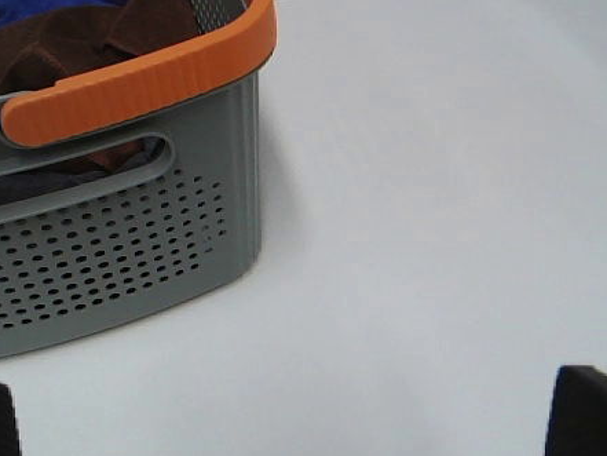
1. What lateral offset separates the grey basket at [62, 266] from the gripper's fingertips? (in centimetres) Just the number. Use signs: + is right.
-11.4
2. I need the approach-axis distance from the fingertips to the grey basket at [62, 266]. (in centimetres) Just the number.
24.4
